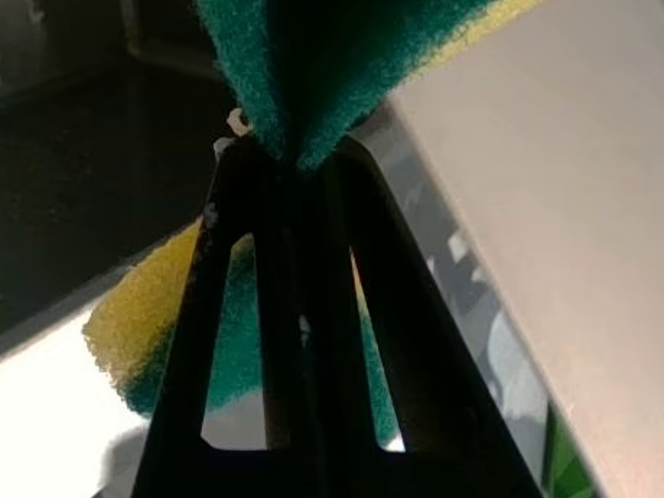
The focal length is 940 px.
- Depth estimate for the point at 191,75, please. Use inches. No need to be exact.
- 25 inches
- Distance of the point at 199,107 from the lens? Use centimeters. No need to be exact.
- 59 centimeters
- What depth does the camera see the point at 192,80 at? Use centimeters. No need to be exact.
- 63 centimeters
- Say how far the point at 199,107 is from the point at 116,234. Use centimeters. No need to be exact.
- 16 centimeters
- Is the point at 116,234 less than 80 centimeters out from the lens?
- yes
